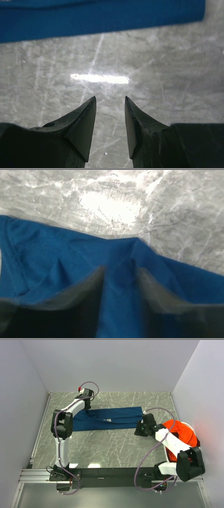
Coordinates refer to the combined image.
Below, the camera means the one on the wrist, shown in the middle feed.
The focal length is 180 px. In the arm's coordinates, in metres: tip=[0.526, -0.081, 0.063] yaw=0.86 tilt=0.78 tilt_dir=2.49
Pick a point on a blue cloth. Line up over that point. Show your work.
Blue cloth: at (53, 253)
Where the gripper would land: (124, 262)
Gap right in the image ≈ -0.080 m
Gap up in the image ≈ 0.007 m
Image right, in the arm's axes = (cos(yaw), sin(yaw)) = (cos(0.86), sin(0.86)) = (0.652, 0.758)
Image up, in the arm's axes = (-sin(yaw), cos(yaw)) = (-0.758, 0.652)
Move = gap right · image right + gap up · image up = -0.080 · (0.652, 0.758) + 0.007 · (-0.758, 0.652) = (-0.057, -0.056) m
Target = tip + move = (0.526, -0.081) + (-0.057, -0.056) = (0.469, -0.137) m
Distance to move = √((-0.057)² + (-0.056)²) = 0.080 m
Lined up to begin with (within 0.02 m)? 0.080 ≥ 0.02, so no
